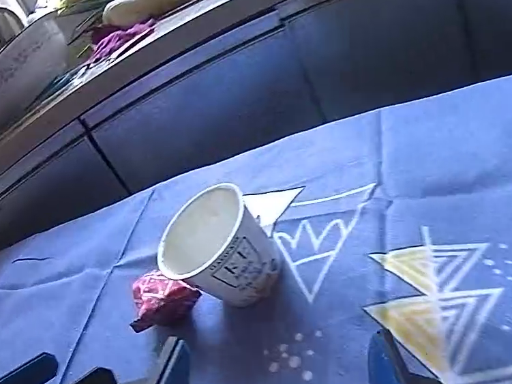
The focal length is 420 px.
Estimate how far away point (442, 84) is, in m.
0.787
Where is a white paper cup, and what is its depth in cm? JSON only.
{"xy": [245, 258], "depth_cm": 24.8}
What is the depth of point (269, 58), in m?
0.674
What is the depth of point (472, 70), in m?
0.784
